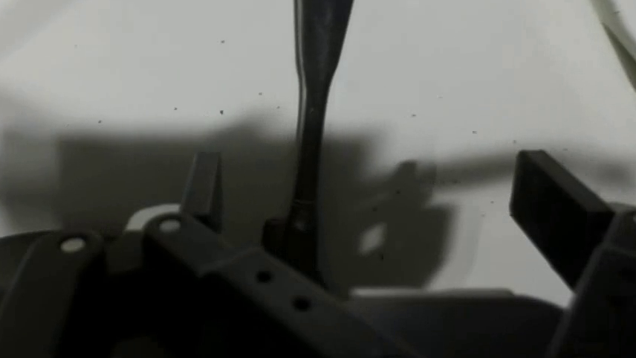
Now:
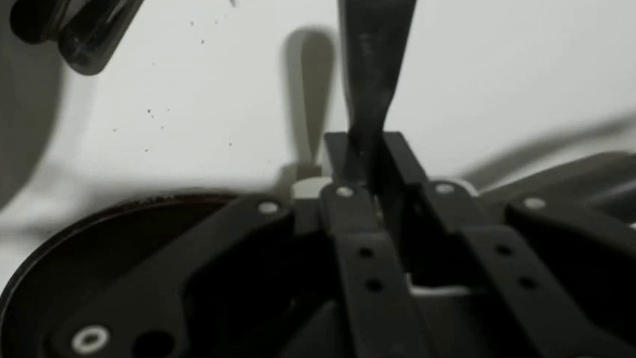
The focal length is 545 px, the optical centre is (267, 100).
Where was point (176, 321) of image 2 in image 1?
on the gripper
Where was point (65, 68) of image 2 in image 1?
out of view
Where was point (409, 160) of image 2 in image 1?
on the gripper
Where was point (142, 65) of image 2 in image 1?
out of view
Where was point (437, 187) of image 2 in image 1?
on the gripper
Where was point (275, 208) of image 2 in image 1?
on the gripper
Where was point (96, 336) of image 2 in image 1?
on the gripper
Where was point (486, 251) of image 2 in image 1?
on the gripper
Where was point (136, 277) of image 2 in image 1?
on the gripper
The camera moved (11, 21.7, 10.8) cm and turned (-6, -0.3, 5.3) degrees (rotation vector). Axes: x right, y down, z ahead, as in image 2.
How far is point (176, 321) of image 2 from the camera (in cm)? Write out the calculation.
Same point in image 1: it moves with the camera, so can't triangulate
Estimated depth ≈ 8.8 cm
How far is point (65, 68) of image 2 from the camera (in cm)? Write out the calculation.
Same point in image 1: out of view, so can't triangulate
Estimated depth ≈ 23.5 cm
